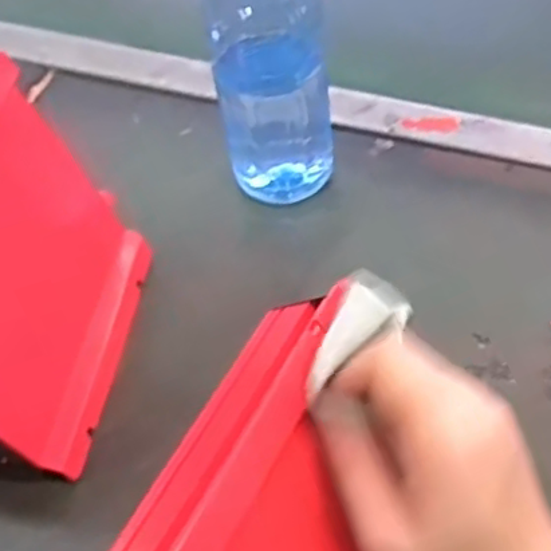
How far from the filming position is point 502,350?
47.5 centimetres

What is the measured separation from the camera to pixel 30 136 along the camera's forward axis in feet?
1.476

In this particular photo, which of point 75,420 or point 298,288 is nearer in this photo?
point 75,420

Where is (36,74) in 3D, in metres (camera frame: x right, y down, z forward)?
(-0.188, -0.160, 0.665)

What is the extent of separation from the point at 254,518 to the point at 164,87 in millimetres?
437

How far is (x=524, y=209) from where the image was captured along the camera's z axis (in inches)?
21.03

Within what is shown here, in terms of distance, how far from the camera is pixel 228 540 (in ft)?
0.912

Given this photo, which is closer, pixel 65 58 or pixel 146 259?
pixel 146 259

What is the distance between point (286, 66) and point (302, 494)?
11.68 inches

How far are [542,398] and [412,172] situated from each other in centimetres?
19.9

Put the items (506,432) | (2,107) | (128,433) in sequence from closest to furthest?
1. (506,432)
2. (2,107)
3. (128,433)

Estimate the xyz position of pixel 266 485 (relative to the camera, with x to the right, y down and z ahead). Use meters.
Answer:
(-0.003, 0.079, 0.291)

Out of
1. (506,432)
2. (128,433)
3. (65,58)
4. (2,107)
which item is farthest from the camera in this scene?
(65,58)

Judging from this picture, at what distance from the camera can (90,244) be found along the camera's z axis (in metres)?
0.495

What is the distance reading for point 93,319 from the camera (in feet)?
1.619

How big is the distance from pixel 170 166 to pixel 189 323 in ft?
0.456

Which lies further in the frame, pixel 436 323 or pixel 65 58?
pixel 65 58

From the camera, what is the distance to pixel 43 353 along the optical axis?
452 mm

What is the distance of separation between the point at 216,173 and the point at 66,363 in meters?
0.195

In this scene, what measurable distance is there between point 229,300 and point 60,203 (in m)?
0.124

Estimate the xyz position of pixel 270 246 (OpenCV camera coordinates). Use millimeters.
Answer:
(-3, -20, 553)

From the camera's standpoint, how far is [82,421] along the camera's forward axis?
47.0 cm

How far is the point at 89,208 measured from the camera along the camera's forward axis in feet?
1.626
